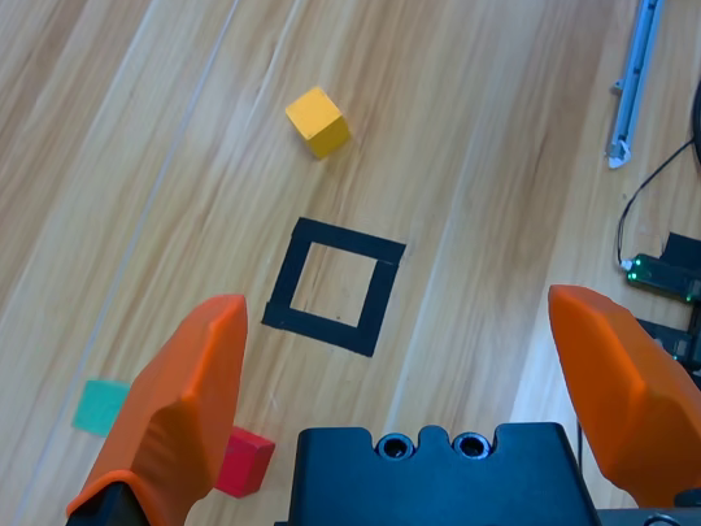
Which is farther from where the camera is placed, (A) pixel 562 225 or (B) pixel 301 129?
(B) pixel 301 129

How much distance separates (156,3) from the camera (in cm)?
58.0

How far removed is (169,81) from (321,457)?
550 mm

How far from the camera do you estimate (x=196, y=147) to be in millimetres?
515

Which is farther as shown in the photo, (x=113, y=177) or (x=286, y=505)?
(x=113, y=177)

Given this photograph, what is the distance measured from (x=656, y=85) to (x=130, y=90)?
1.685 ft

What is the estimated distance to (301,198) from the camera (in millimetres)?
476

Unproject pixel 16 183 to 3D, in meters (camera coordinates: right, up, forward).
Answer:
(-0.351, 0.083, 0.547)

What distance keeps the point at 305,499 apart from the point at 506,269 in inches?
14.85

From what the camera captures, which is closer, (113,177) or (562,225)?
(562,225)

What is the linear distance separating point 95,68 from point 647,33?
0.555m

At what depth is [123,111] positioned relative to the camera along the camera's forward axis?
1.790ft

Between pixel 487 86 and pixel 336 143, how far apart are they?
0.488 feet

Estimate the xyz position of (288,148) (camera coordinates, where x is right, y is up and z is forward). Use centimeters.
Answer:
(-5.8, 10.9, 49.4)

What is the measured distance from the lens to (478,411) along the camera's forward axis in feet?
1.289

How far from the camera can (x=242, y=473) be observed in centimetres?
37.5

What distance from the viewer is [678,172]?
1.361ft

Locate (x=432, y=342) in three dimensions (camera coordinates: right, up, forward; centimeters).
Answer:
(6.8, -6.5, 41.5)

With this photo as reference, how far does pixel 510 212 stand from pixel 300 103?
207mm

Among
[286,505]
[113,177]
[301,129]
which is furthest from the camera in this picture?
[113,177]

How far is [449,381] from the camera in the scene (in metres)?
0.404

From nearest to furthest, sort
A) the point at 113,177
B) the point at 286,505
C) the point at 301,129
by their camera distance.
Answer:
the point at 286,505, the point at 301,129, the point at 113,177

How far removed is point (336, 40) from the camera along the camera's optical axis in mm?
520
